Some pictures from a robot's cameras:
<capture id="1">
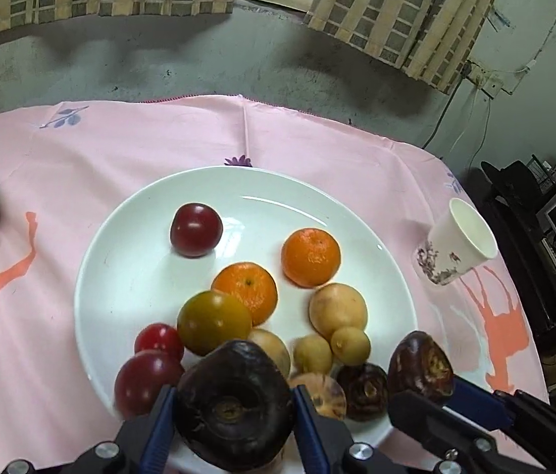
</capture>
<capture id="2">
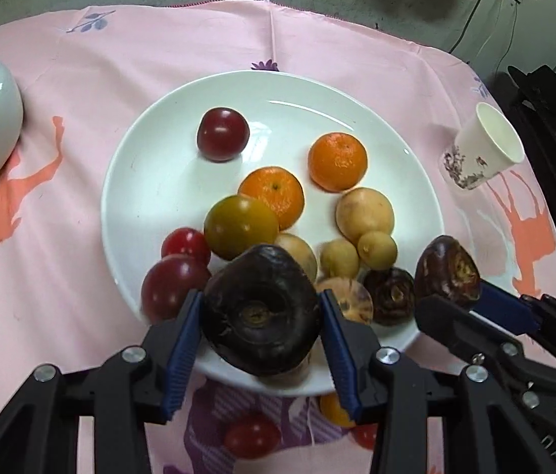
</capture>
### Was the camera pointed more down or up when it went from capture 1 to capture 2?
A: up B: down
B

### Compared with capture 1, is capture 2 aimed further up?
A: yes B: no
B

